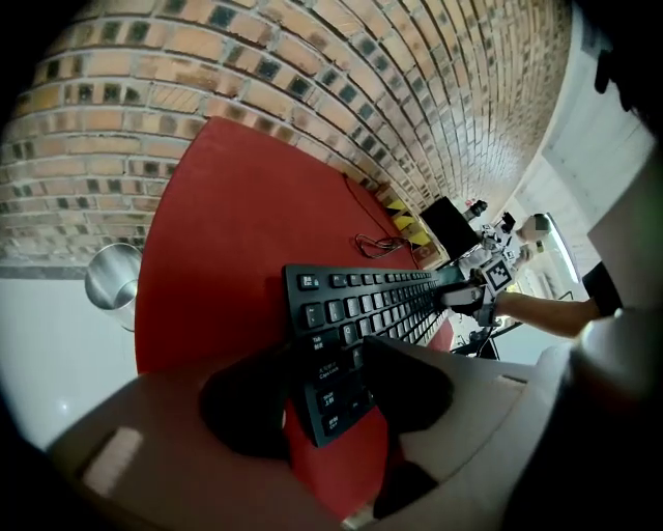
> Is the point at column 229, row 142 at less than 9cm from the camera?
no
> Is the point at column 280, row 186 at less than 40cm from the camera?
yes
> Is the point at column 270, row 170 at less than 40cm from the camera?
yes
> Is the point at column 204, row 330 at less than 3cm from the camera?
no
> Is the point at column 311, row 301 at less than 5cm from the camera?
no
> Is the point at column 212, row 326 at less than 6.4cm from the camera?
no
